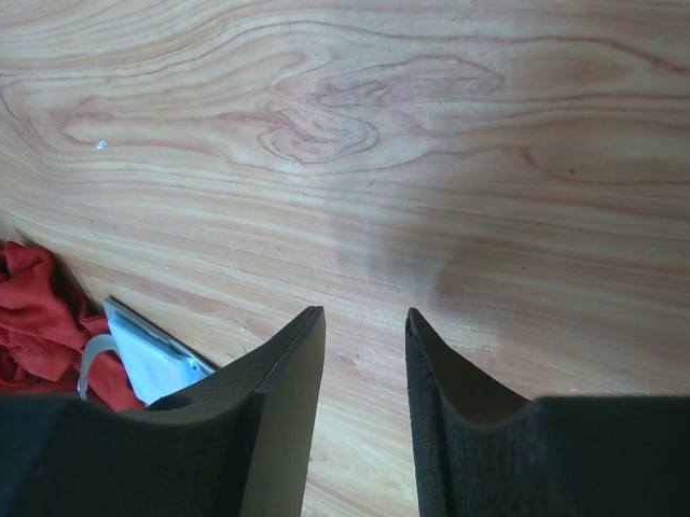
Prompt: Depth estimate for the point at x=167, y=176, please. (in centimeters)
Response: About 19.7 cm.

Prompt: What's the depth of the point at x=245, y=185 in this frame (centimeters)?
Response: It's roughly 17.2 cm from the lens.

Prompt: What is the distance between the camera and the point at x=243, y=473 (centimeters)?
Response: Approximately 6.6 cm.

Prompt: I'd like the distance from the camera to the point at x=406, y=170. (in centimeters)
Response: It's 12.9 cm away.

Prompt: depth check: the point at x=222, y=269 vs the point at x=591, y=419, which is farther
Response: That's the point at x=222, y=269.

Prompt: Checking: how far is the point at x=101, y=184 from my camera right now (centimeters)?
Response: The depth is 23.2 cm.

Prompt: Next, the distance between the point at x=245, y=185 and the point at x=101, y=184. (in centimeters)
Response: My estimate is 10.2 cm.

